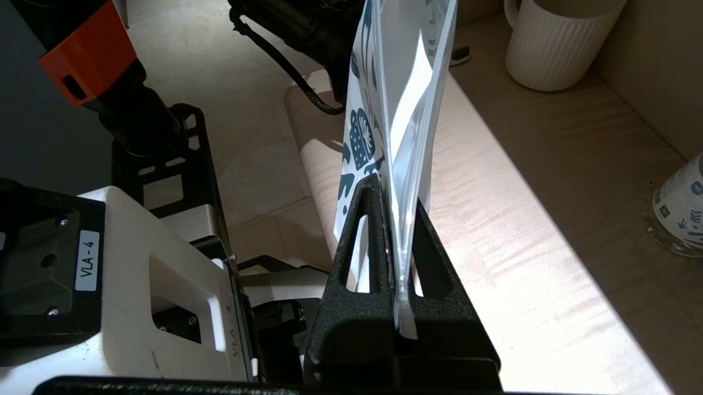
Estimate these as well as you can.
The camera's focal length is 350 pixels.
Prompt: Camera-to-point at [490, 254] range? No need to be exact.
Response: Its depth is about 0.33 metres.

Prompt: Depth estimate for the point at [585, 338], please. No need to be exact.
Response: Estimated at 0.28 metres.

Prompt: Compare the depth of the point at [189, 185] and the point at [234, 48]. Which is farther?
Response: Farther: the point at [234, 48]

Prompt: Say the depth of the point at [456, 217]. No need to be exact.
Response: Depth: 0.35 metres.

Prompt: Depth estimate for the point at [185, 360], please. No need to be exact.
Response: Approximately 0.28 metres.

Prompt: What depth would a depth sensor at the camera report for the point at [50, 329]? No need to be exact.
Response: Somewhere near 0.18 metres.

